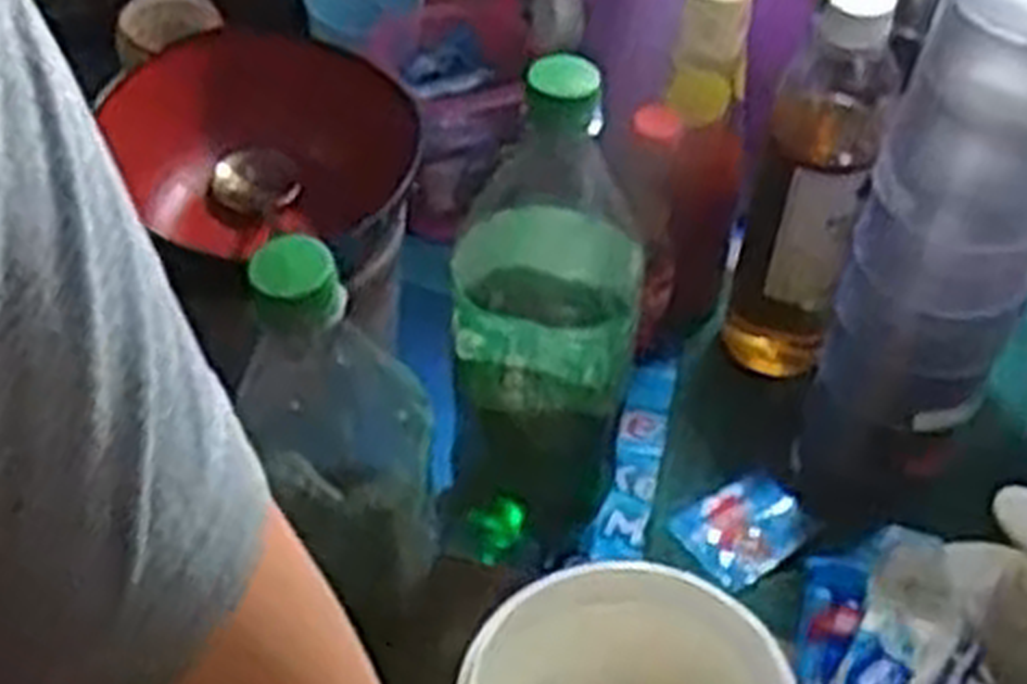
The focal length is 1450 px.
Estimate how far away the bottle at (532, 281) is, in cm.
67.8
